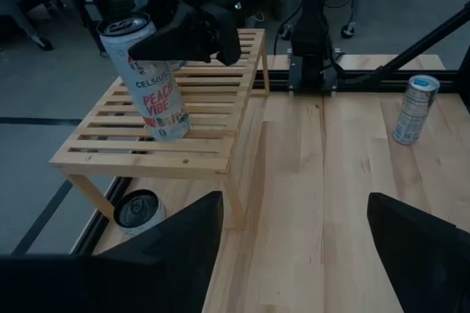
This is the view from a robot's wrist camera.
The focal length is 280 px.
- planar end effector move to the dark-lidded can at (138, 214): 177 mm left and 123 mm down.
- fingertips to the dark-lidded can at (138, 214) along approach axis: 198 mm.
